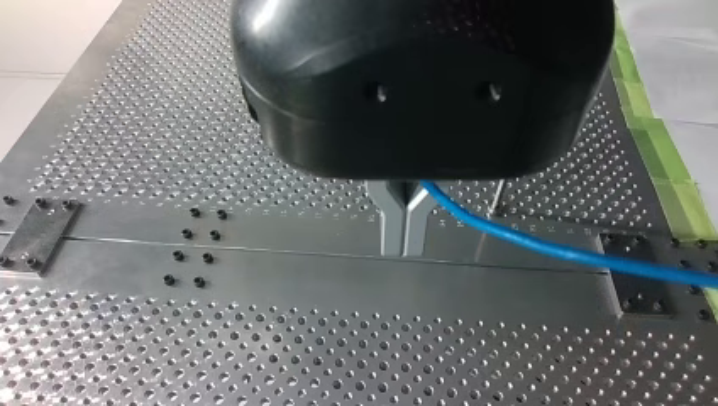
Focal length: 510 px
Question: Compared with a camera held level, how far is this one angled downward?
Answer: 48 degrees.

